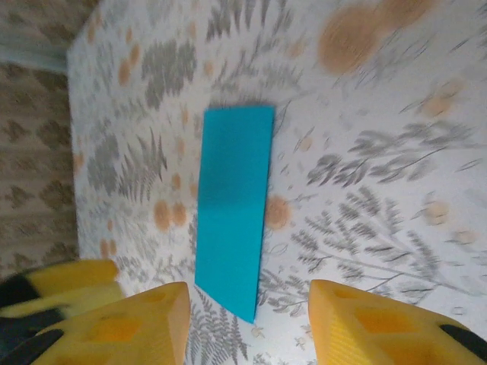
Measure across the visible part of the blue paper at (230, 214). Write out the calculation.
Actual size ~ 20.0 cm
Edge pixels: (223, 306), (239, 107)
Size in the image = sqrt((239 - 223)**2 + (306 - 107)**2) = 200 px
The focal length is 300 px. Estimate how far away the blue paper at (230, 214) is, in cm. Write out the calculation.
Depth = focal length * actual size / size in the image = 300 * 20.0 / 200 = 30.0 cm
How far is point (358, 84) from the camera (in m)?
0.20
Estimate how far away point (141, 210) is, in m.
0.42
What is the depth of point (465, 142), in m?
0.16
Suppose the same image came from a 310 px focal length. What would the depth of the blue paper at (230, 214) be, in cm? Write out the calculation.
Depth = focal length * actual size / size in the image = 310 * 20.0 / 200 = 31.0 cm
